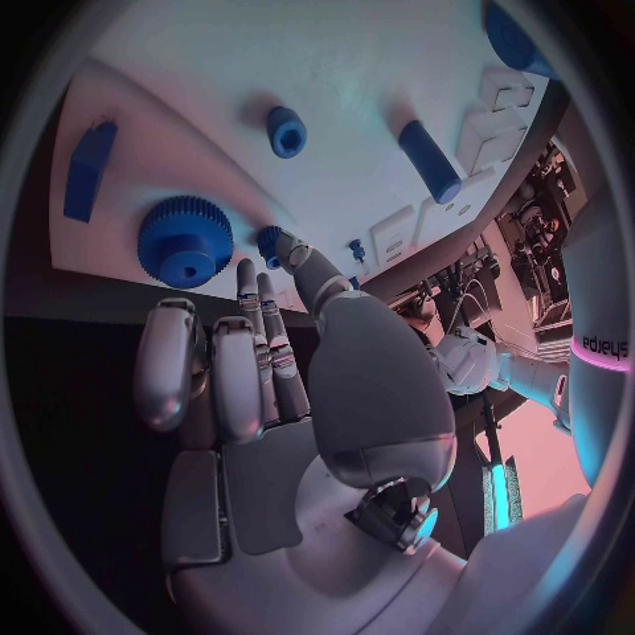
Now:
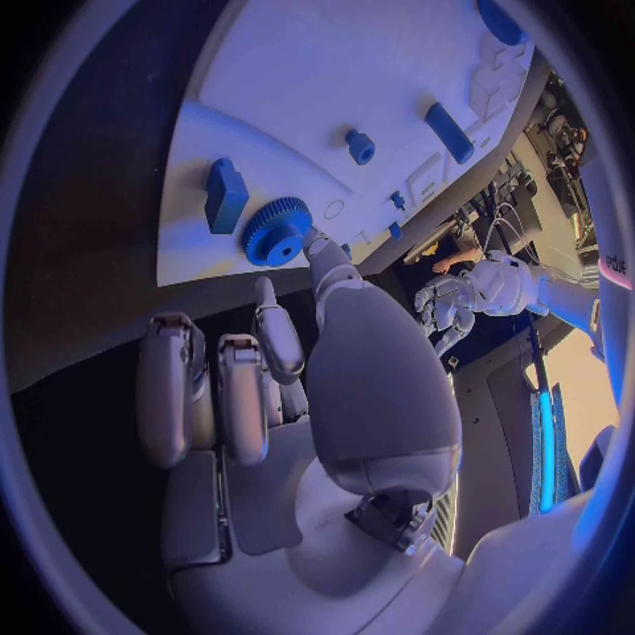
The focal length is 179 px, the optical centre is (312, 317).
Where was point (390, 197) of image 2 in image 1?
[349, 245]
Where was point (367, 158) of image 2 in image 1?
[293, 148]
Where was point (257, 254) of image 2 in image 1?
[151, 264]
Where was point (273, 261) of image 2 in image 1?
[168, 279]
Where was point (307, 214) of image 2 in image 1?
[218, 229]
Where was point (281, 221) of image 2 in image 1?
[179, 228]
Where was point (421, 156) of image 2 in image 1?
[391, 202]
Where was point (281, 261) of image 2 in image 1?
[182, 282]
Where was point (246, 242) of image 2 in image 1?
[137, 245]
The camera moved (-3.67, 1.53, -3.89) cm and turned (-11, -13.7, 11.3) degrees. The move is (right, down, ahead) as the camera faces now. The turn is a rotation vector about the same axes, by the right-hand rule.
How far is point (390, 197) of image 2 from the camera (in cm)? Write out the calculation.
In image 1: (349, 245)
Lens distortion: too large to triangulate
Depth by eye ≈ 20.0 cm
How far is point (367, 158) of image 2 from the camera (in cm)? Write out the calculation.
In image 1: (293, 148)
Lens distortion: too large to triangulate
Depth by eye ≈ 8.3 cm
